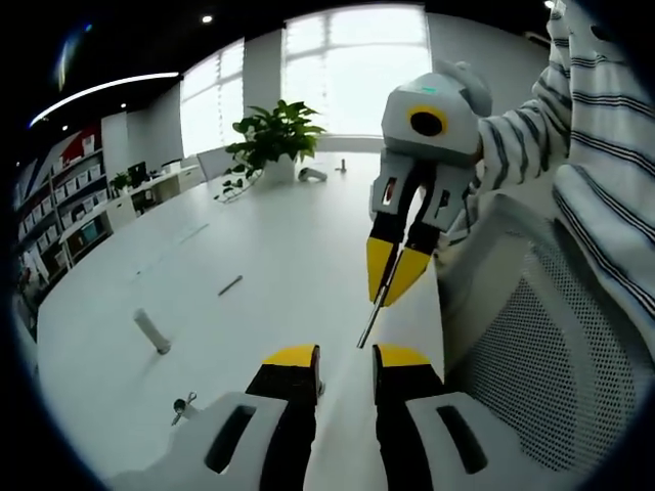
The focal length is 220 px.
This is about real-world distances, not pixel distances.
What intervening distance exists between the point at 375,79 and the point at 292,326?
2532mm

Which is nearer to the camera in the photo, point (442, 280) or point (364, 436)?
point (364, 436)

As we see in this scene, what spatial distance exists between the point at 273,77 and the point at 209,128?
58.76 inches

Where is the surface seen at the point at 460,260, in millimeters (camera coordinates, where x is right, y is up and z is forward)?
(175, -15, 292)

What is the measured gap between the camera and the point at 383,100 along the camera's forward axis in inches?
75.76

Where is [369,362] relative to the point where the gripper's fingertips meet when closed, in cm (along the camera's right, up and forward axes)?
(2.5, -6.0, 9.2)

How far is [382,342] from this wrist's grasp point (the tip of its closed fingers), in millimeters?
130

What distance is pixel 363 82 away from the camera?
185.6cm

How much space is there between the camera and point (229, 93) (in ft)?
7.458

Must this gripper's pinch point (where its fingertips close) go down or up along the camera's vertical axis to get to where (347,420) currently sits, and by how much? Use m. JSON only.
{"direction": "down", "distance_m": 0.095}

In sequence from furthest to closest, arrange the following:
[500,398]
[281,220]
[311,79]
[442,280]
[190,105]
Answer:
[190,105]
[311,79]
[281,220]
[442,280]
[500,398]

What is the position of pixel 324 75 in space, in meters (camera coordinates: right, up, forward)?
(-0.203, 2.014, 1.895)

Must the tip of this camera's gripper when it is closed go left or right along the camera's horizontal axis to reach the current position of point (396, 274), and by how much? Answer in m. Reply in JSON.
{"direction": "right", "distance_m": 0.034}

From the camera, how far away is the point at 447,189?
0.499 feet

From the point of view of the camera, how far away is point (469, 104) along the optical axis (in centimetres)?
11.1

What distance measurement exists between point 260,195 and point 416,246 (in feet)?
2.266

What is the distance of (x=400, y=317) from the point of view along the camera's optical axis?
0.854 ft

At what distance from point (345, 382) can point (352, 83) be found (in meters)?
2.615

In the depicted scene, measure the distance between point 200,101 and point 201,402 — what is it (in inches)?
163.81

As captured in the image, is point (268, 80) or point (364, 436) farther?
point (268, 80)

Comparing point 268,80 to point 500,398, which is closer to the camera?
point 500,398

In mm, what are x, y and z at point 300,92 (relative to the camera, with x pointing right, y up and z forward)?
(-504, 1888, 2066)

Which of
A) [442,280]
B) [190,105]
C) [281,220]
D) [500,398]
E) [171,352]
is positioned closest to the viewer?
[500,398]

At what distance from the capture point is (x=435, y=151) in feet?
0.473

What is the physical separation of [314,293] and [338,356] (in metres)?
0.108

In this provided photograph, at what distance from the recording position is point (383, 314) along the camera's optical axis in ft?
0.875

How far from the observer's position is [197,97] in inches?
93.89
